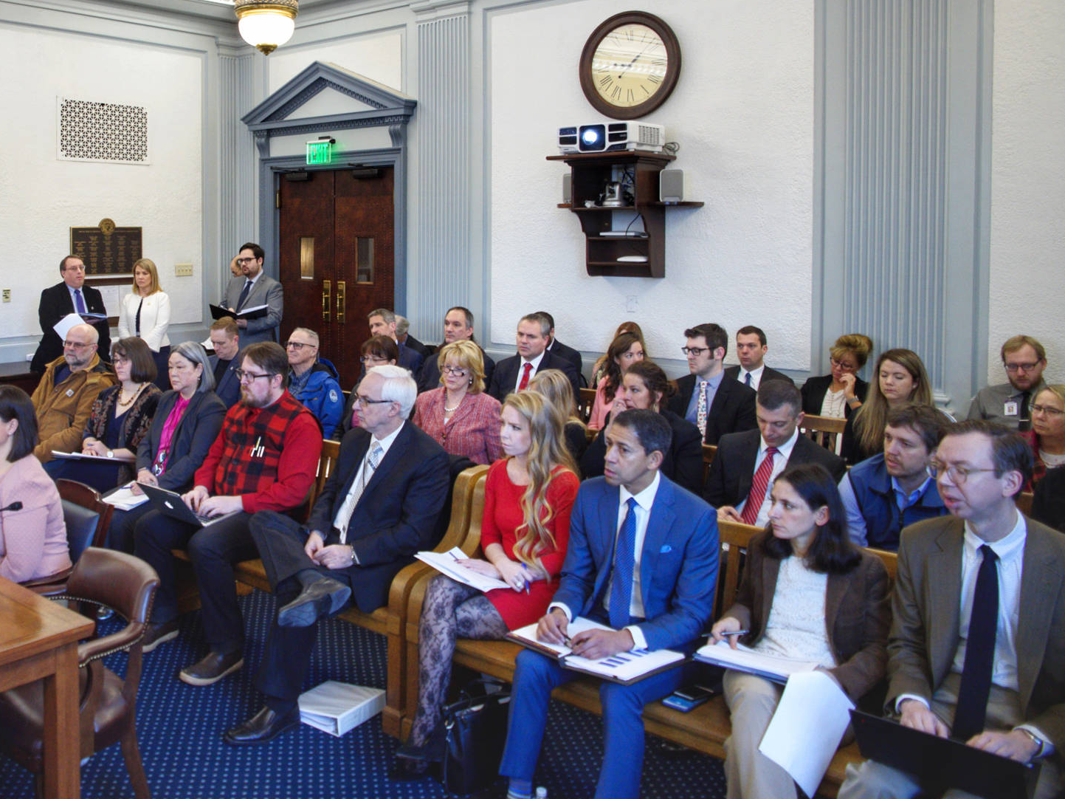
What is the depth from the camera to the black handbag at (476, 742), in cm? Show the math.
Edges: (479, 677), (468, 794)
Physical size across the line of sight: about 37.0 cm
Apparent size = sqrt((479 - 468)^2 + (794 - 677)^2) = 118 px
Focal length: about 1030 px
Distance = focal length * physical size / apparent size = 1030 * 37.0 / 118 = 323.0 cm
